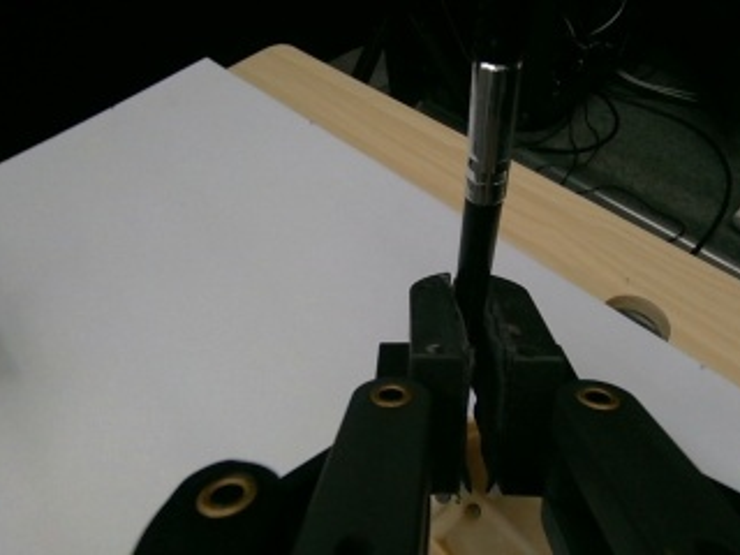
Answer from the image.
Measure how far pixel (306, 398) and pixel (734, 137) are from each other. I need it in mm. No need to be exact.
1518 mm
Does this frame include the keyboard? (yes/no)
no
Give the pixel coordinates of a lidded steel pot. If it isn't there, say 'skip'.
skip
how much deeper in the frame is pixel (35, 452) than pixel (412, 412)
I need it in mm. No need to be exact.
269 mm
